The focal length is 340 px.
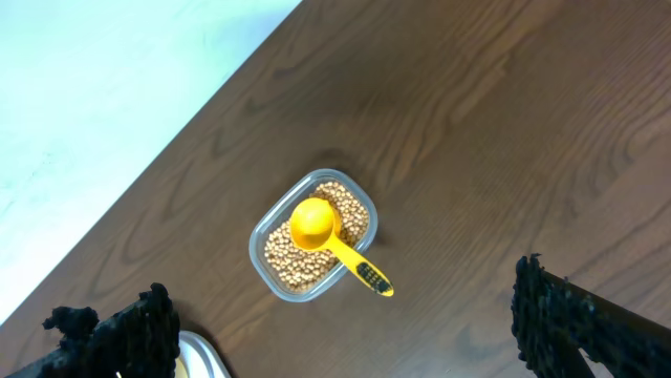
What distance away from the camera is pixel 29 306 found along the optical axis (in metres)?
0.621

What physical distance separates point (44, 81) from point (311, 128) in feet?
1.136

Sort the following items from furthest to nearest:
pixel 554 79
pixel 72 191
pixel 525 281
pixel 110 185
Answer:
1. pixel 110 185
2. pixel 72 191
3. pixel 554 79
4. pixel 525 281

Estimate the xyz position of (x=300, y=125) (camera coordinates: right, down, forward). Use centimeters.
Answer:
(-5.0, -9.7, 53.5)

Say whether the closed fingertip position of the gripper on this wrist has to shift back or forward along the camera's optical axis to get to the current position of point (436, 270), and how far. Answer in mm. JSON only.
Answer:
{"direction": "forward", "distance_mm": 330}

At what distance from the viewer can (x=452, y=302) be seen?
41.1cm

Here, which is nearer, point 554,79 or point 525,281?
point 525,281

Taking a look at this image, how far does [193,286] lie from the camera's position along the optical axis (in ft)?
1.724

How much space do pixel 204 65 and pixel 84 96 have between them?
0.177 meters

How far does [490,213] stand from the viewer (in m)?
0.420

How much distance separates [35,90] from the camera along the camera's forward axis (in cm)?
41.9

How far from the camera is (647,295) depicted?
14.01 inches

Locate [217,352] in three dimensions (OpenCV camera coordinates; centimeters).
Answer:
(-16.6, 23.8, 48.8)

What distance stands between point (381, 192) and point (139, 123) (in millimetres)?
400

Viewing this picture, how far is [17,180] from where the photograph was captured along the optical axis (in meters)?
0.474

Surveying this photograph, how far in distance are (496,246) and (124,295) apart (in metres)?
0.576

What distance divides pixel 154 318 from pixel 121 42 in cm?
48.5

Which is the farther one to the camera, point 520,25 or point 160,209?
point 160,209

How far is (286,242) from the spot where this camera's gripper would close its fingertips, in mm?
354

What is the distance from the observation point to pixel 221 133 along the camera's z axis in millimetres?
580

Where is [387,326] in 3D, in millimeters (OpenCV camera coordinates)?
(69, 175, 428)

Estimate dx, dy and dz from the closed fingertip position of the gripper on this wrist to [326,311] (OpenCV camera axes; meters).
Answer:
(-0.007, 0.131, 0.361)

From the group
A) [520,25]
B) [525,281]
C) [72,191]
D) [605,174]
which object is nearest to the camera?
[525,281]

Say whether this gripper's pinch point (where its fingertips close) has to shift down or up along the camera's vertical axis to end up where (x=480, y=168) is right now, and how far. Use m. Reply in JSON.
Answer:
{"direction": "up", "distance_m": 0.059}

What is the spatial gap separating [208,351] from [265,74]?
442 mm

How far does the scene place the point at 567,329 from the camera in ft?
0.228

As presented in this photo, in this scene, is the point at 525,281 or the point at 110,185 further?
the point at 110,185
